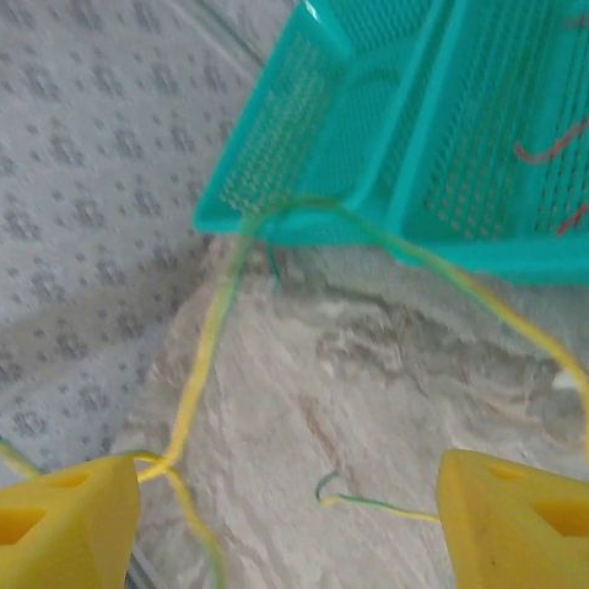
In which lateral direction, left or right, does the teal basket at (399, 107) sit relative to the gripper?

right

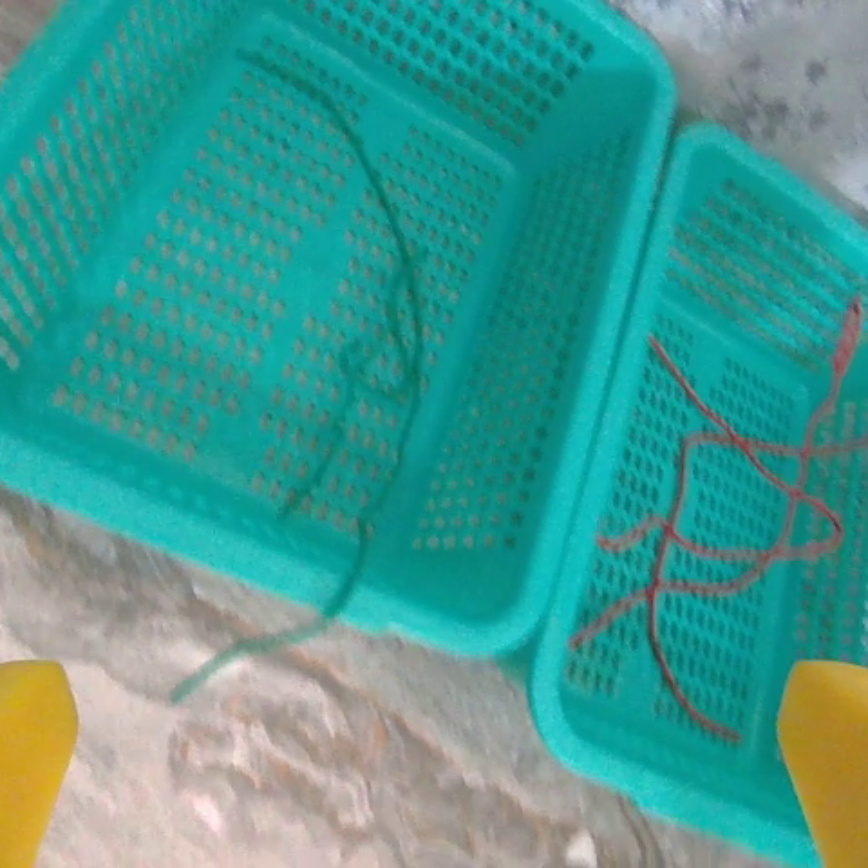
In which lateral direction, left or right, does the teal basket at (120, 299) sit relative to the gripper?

left

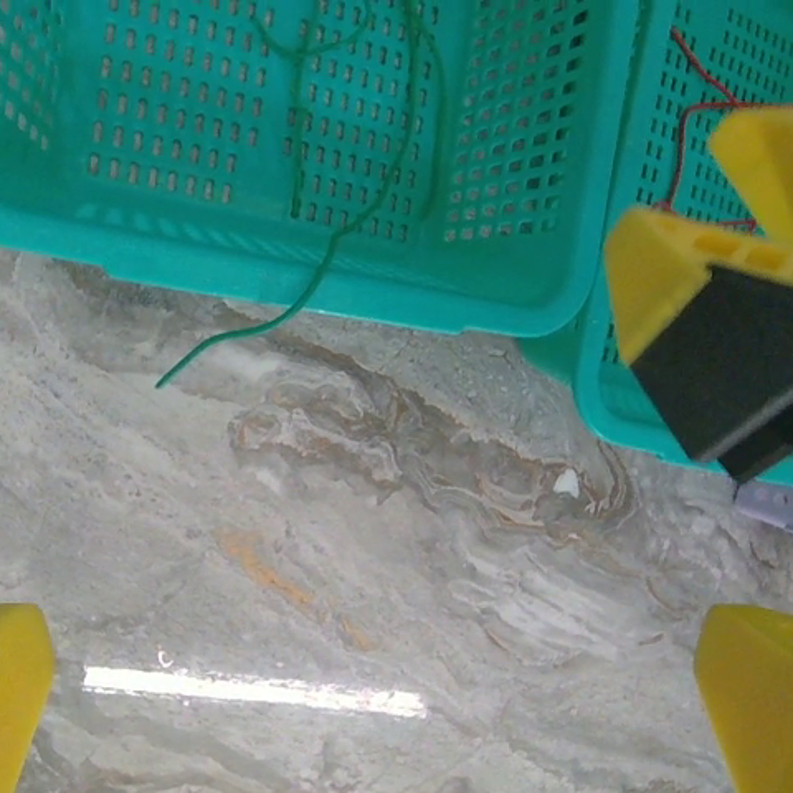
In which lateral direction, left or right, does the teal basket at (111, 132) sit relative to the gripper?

left

